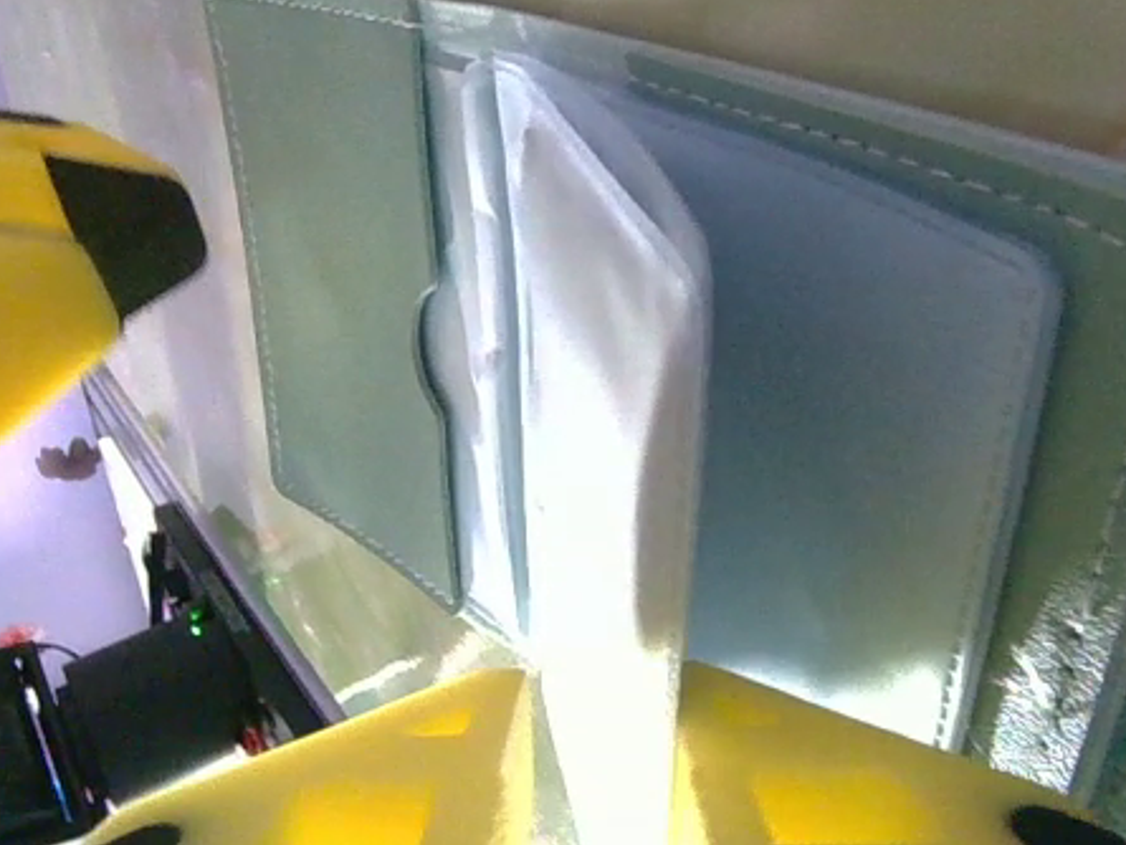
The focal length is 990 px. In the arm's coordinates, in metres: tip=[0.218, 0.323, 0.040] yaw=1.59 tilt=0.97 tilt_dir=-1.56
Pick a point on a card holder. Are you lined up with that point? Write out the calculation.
Card holder: pixel (871, 400)
Spot straight below the gripper: (778, 607)
Offset right in the picture ≈ 0.009 m
Offset up in the picture ≈ 0.029 m
Picture right, in the arm's axes = (cos(yaw), sin(yaw)) = (cos(1.59), sin(1.59)) = (-0.019, 1.000)
Picture up, in the arm's axes = (-sin(yaw), cos(yaw)) = (-1.000, -0.019)
Move = offset right × picture right + offset up × picture up = 0.009 × (-0.019, 1.000) + 0.029 × (-1.000, -0.019) = (-0.029, 0.008) m
Target = tip + move = (0.218, 0.323) + (-0.029, 0.008) = (0.189, 0.331) m
Distance to move = √((-0.029)² + 0.008²) = 0.030 m
Lined up (within 0.02 m)? 0.030 ≥ 0.02, so no
